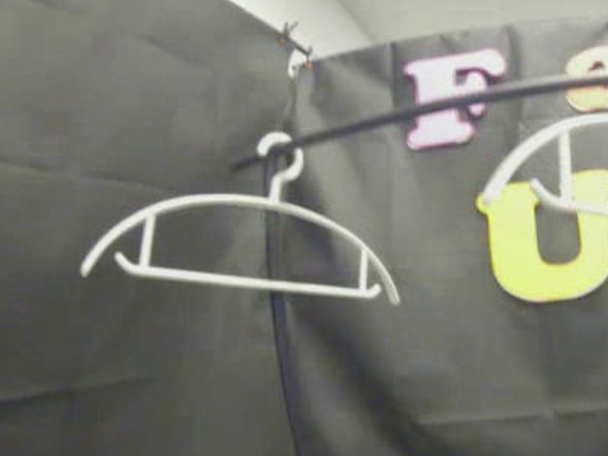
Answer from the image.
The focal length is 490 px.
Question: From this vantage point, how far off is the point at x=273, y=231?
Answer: 1267 mm.

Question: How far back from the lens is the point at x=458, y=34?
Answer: 1276 mm.

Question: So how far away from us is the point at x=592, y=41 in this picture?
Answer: 1029 mm.

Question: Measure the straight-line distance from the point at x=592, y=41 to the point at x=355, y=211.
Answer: 798 mm.

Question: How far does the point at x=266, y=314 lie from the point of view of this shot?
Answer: 1190 mm.

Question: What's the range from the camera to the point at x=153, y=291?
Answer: 945 mm.

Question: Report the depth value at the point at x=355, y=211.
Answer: 1209 mm.

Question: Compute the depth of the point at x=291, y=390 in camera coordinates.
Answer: 1140 mm.

